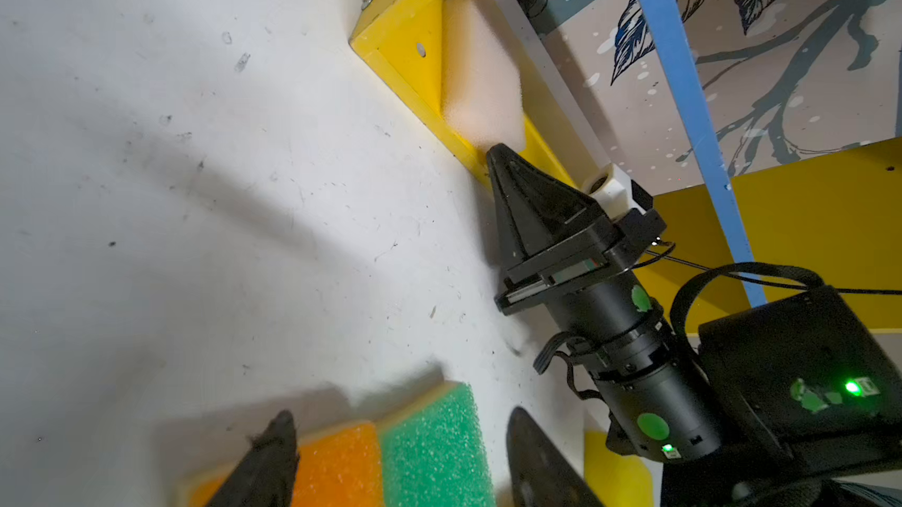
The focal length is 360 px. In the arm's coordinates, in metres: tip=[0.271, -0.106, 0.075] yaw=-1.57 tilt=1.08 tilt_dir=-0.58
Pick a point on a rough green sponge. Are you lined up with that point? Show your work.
Rough green sponge: pixel (435, 475)
Spot straight below the gripper: (272, 407)
Gap right in the image ≈ 0.076 m
Gap up in the image ≈ -0.031 m
Image right, in the arm's axes = (cos(yaw), sin(yaw)) = (cos(-1.57), sin(-1.57)) = (0.001, -1.000)
Image up, in the arm's axes = (-sin(yaw), cos(yaw)) = (1.000, 0.001)
Move = gap right · image right + gap up · image up = 0.076 · (0.001, -1.000) + (-0.031) · (1.000, 0.001) = (-0.031, -0.076) m
Goal = tip + move = (0.271, -0.106) + (-0.031, -0.076) = (0.240, -0.182) m
Length of the move = √((-0.031)² + (-0.076)²) = 0.082 m
Lined up (within 0.02 m)? 0.082 ≥ 0.02, so no
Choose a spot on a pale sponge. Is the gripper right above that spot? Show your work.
Pale sponge: pixel (481, 98)
Spot straight below the gripper: (272, 407)
Gap right in the image ≈ 0.108 m
Gap up in the image ≈ 0.174 m
Image right, in the arm's axes = (cos(yaw), sin(yaw)) = (cos(-1.57), sin(-1.57)) = (0.001, -1.000)
Image up, in the arm's axes = (-sin(yaw), cos(yaw)) = (1.000, 0.001)
Move = gap right · image right + gap up · image up = 0.108 · (0.001, -1.000) + 0.174 · (1.000, 0.001) = (0.174, -0.108) m
Goal = tip + move = (0.271, -0.106) + (0.174, -0.108) = (0.445, -0.214) m
Length of the move = √(0.174² + (-0.108)²) = 0.205 m
Lined up (within 0.02 m)? 0.205 ≥ 0.02, so no
